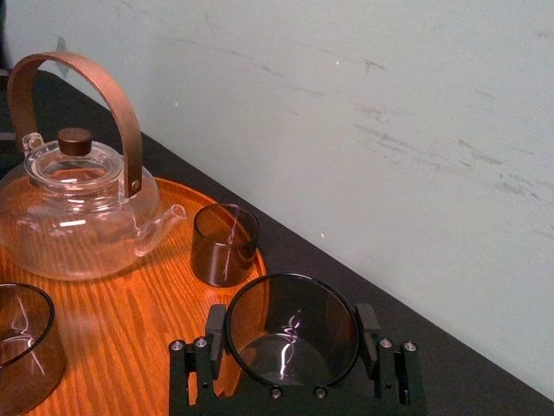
### In three-dimensional space, how far apart are the spot at pixel (378, 295) and the spot at pixel (95, 167)? Report lengths in inches.
I'd say 12.7 in.

### Could you check which is nearer to the camera, the spot at pixel (34, 355) or the spot at pixel (378, 295)?
Should be the spot at pixel (34, 355).

### Now find how far the spot at pixel (217, 116) is from the spot at pixel (286, 380). Report lengths in inches.
~15.2 in

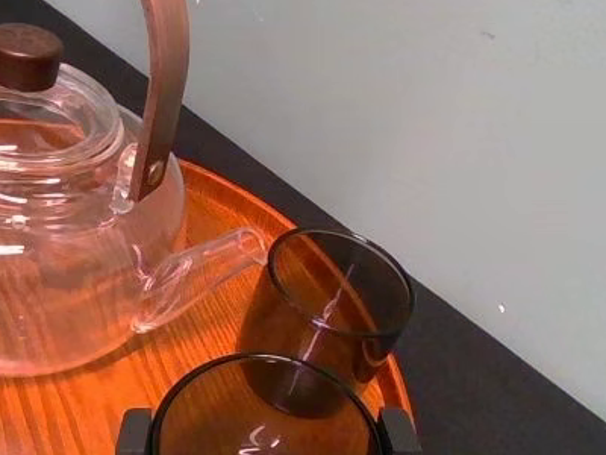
### In three-dimensional space, how far apart are the spot at pixel (321, 140) and the round orange-brown tray at (59, 392)? Report lengths in inches.
I'd say 9.6 in.

### Could you check which is nearer to the camera, the spot at pixel (38, 419) or the spot at pixel (135, 67)?
Should be the spot at pixel (38, 419).

### Now find how far the spot at pixel (135, 67) is from the spot at pixel (46, 294). Report lengths in inches.
~13.5 in

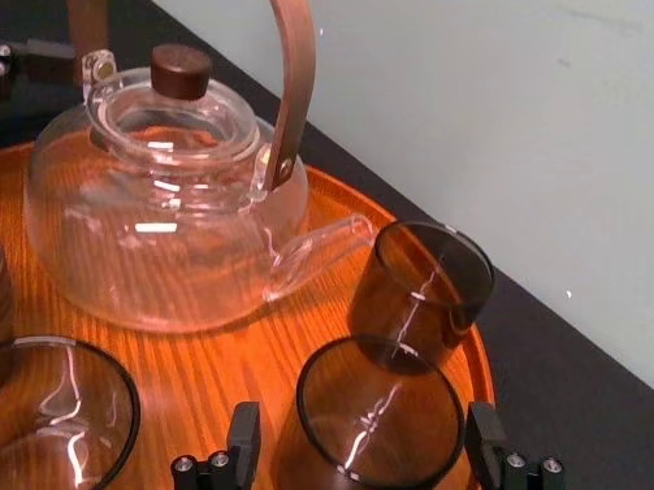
### In three-dimensional space, how far apart are the spot at pixel (572, 77) and the spot at pixel (574, 277)? Report lengths in inches.
I'd say 5.3 in.

### Could you check which is nearer to the camera, the spot at pixel (290, 37) or the spot at pixel (572, 77)?
Should be the spot at pixel (290, 37).

### Now find how far the spot at pixel (567, 389) is from the spot at pixel (47, 289). Report lengths in inches.
~11.9 in

